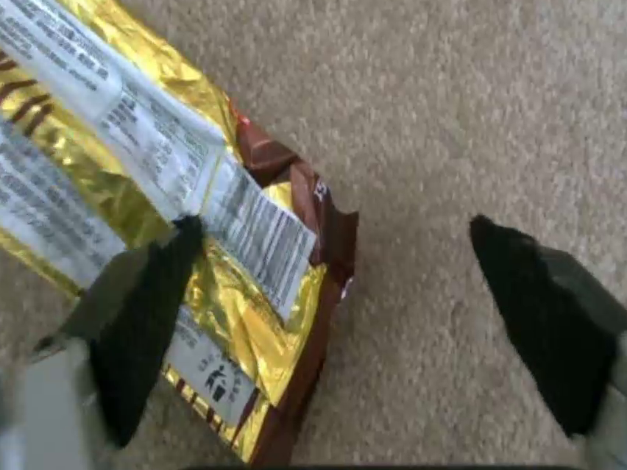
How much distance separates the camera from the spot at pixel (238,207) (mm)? 118mm
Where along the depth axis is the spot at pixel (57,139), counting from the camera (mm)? 107mm
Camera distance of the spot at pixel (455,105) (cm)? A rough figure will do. 14cm
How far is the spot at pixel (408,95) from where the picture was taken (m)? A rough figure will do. 0.13m
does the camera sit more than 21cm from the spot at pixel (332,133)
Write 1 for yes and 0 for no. 0
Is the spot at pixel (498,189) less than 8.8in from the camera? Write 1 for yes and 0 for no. 1
